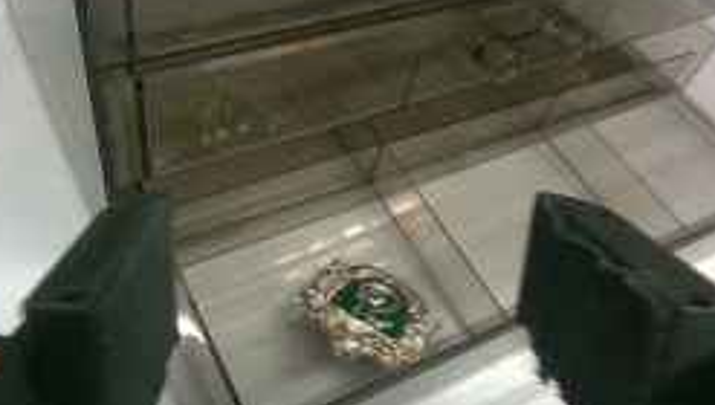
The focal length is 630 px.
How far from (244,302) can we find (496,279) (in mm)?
75

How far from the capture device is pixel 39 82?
0.198 meters

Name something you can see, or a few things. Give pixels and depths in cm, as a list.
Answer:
- open bottom drawer (487, 218): 20.5 cm

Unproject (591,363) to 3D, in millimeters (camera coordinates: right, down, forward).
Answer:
(31, 21, 86)

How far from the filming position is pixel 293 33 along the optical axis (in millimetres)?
132

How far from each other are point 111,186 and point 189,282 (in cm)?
4.4

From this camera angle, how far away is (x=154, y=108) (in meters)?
0.125

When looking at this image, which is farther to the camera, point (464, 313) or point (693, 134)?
point (693, 134)

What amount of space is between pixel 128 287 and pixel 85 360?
0.43 inches

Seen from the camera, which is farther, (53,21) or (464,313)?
(464,313)

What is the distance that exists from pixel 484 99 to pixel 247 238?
87mm

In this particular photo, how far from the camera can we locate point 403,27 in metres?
0.150

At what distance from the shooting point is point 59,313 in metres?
0.064

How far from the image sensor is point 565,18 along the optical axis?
0.602ft

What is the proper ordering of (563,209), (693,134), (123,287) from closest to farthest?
(123,287), (563,209), (693,134)

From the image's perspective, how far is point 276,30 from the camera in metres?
0.128

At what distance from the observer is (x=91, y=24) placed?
0.104 metres

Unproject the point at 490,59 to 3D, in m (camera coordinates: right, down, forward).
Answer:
(0.035, -0.038, 0.173)
